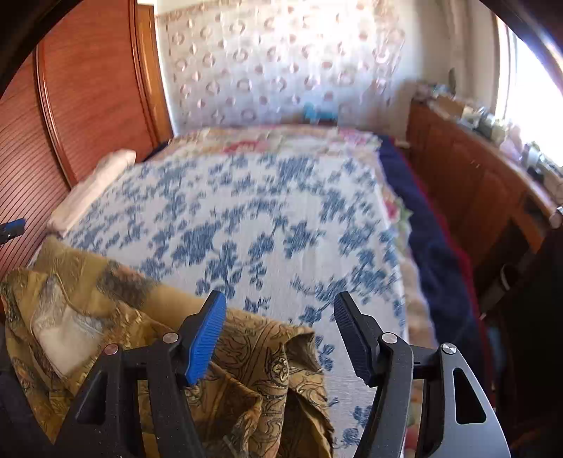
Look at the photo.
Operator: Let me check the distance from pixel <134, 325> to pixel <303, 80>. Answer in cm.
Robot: approximately 203.6 centimeters
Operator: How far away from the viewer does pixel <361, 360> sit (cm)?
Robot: approximately 7.0 centimeters
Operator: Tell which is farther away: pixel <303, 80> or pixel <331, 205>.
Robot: pixel <303, 80>
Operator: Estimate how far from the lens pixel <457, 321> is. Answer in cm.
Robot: approximately 34.9 centimeters
